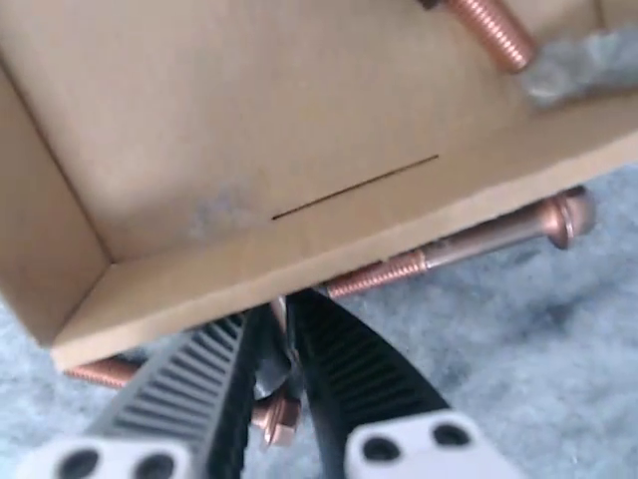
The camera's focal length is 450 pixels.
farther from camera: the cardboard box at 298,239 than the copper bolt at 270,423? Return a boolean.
False

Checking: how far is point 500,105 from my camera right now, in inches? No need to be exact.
Approximately 5 in.

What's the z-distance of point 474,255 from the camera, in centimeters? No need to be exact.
The depth is 13 cm.

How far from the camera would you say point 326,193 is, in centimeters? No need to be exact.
It's roughly 13 cm from the lens.

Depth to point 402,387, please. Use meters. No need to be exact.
Depth: 0.09 m.

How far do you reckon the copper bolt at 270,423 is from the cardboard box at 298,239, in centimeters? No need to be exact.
I get 7 cm.

